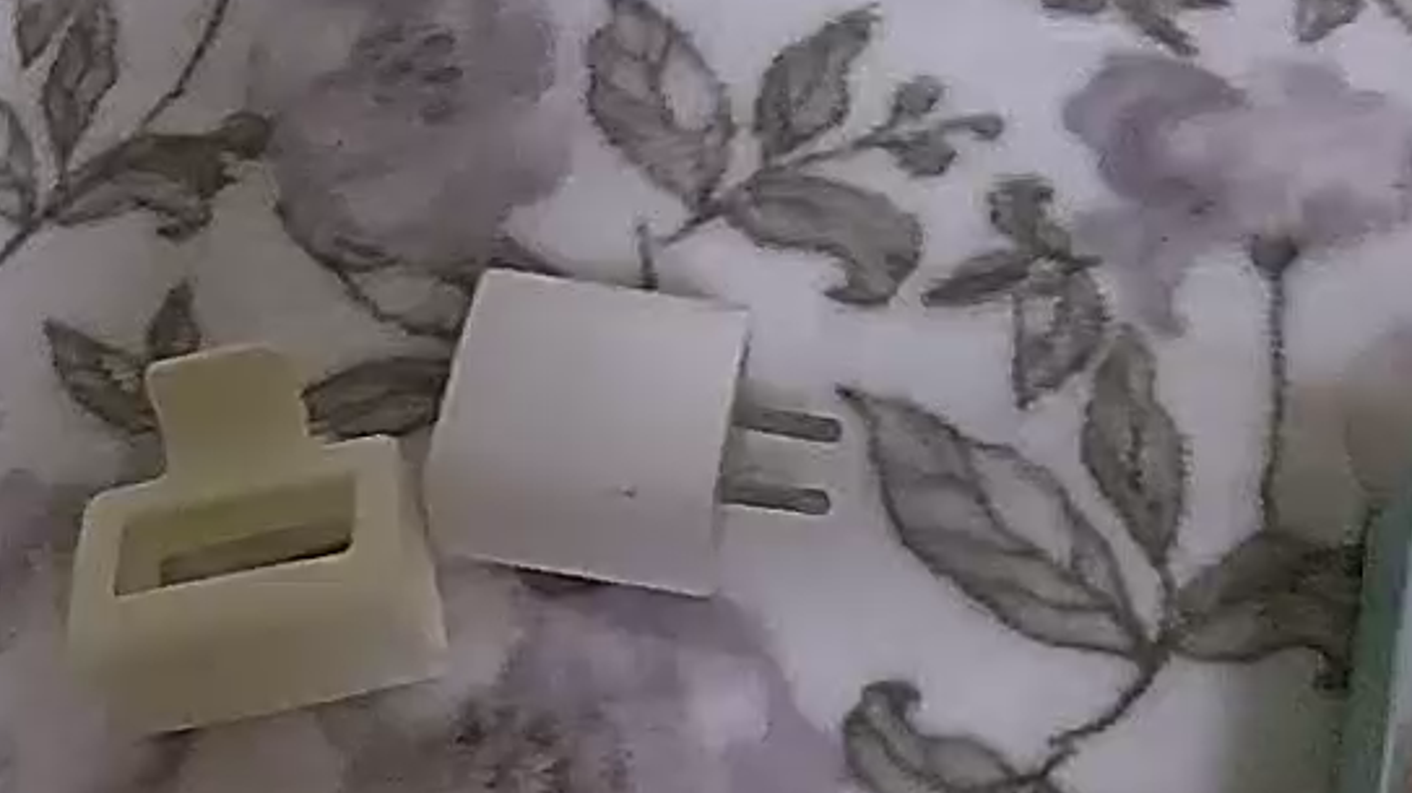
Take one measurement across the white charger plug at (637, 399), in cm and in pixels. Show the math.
Actual span ≈ 4.3 cm
Endpoints: (607, 583), (655, 293)
Span in pixels = sqrt((655 - 607)^2 + (583 - 293)^2) = 294 px
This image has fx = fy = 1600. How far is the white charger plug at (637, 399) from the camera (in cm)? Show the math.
Distance from the camera = focal length * actual span / span in pixels = 1600 * 4.3 / 294 = 23.4 cm
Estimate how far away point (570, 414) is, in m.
0.224
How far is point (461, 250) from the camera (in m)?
0.265
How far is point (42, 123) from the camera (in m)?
0.275
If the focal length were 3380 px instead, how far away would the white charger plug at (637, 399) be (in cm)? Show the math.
Distance from the camera = focal length * actual span / span in pixels = 3380 * 4.3 / 294 = 49.4 cm
